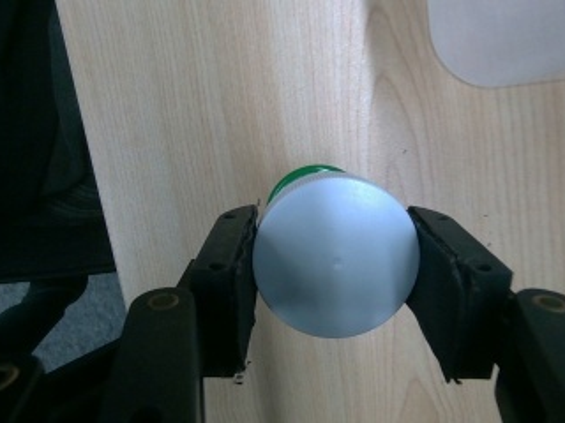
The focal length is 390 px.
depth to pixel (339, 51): 17 cm
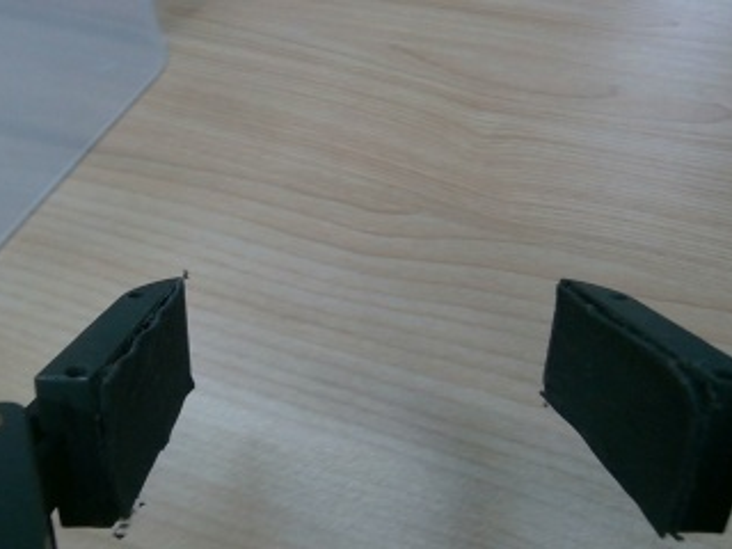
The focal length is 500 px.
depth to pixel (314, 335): 15 cm
